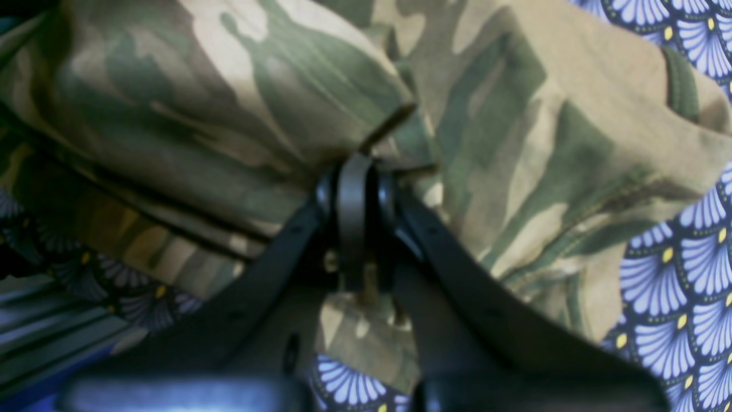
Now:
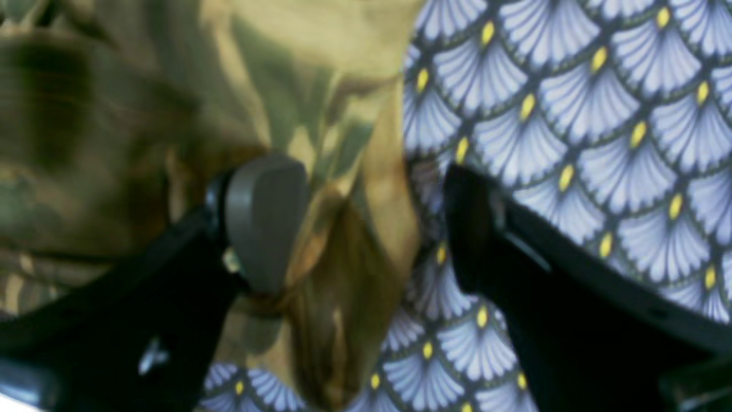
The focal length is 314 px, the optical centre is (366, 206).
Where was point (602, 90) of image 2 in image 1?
out of view
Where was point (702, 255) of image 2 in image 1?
out of view
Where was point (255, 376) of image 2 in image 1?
[403, 405]
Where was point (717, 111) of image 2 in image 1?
out of view
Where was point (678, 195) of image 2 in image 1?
out of view
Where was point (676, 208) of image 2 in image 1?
out of view
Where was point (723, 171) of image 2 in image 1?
out of view
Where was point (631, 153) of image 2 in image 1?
out of view
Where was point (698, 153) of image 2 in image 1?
out of view
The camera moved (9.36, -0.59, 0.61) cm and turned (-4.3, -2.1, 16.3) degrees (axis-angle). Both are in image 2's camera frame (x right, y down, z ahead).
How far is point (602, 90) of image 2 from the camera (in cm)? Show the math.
Same point in image 1: out of view, so can't triangulate
Depth ~ 11.1 cm
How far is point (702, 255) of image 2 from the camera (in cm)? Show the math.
Same point in image 1: out of view, so can't triangulate
Depth ~ 11.4 cm
